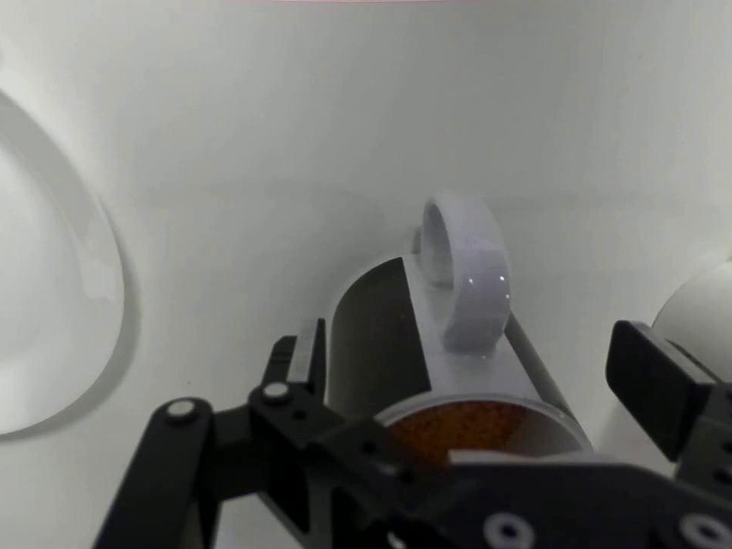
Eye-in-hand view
Q: For this image, determine the depth of the spot at pixel (643, 162).
A: Approx. 22.1 centimetres.
Q: Please tell me whether the spot at pixel (290, 356) or the white mug at pixel (720, 320) is farther from the camera.
A: The white mug at pixel (720, 320).
Q: how far between the white mug at pixel (720, 320) and the white handle at pixel (469, 283)
A: Approx. 14.6 centimetres.
